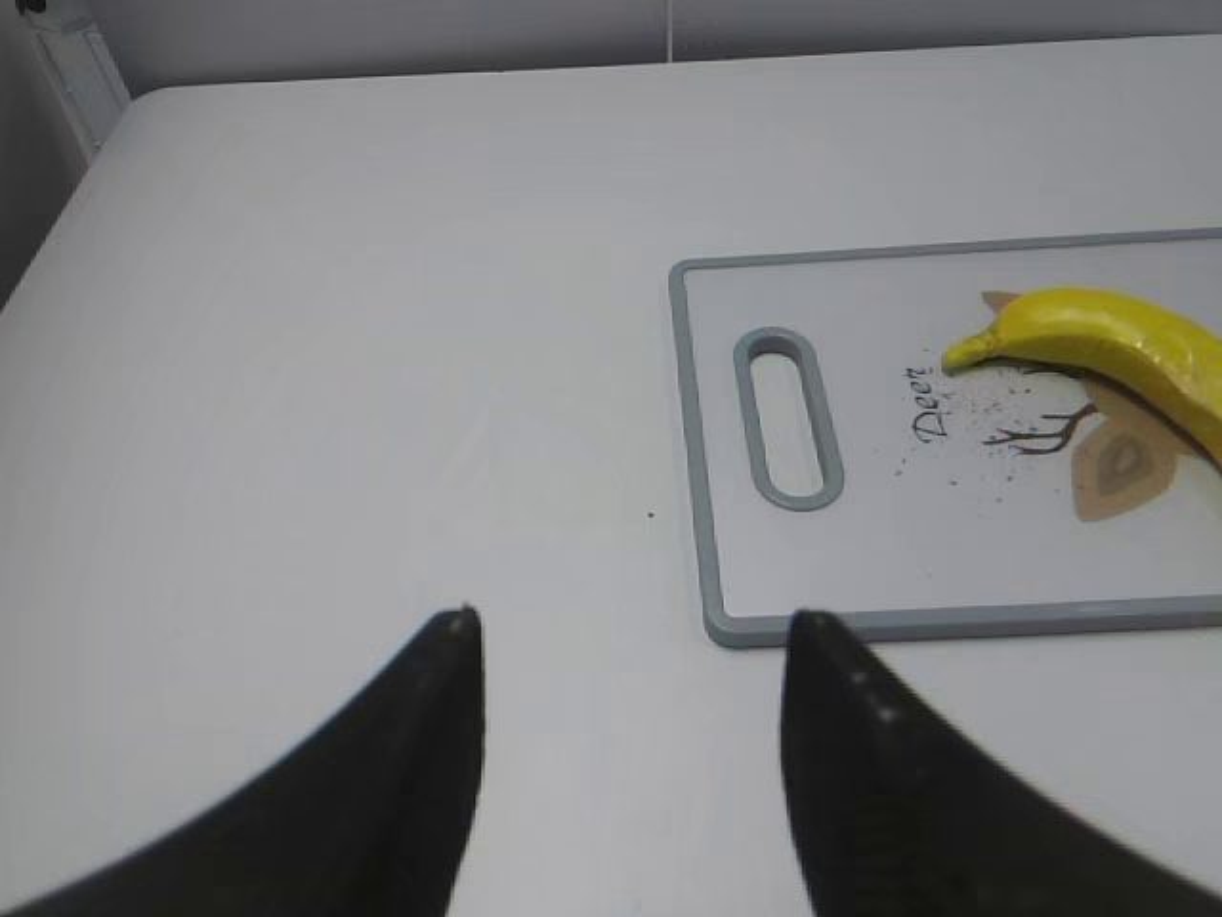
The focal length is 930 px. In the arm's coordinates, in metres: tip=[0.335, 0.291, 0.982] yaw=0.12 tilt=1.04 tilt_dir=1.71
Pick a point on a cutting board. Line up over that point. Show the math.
Cutting board: at (898, 616)
Where the gripper would land: below the image
Gap right in the image ≈ 0.101 m
Gap up in the image ≈ 0.126 m
Image right, in the arm's axes = (cos(yaw), sin(yaw)) = (cos(0.12), sin(0.12)) = (0.993, 0.120)
Image up, in the arm's axes = (-sin(yaw), cos(yaw)) = (-0.120, 0.993)
Move = gap right × image right + gap up × image up = 0.101 × (0.993, 0.120) + 0.126 × (-0.120, 0.993) = (0.085, 0.137) m
Goal = tip + move = (0.335, 0.291) + (0.085, 0.137) = (0.420, 0.428) m
Distance to move = √(0.085² + 0.137²) = 0.161 m
Already lined up (within 0.02 m)? 0.161 ≥ 0.02, so no
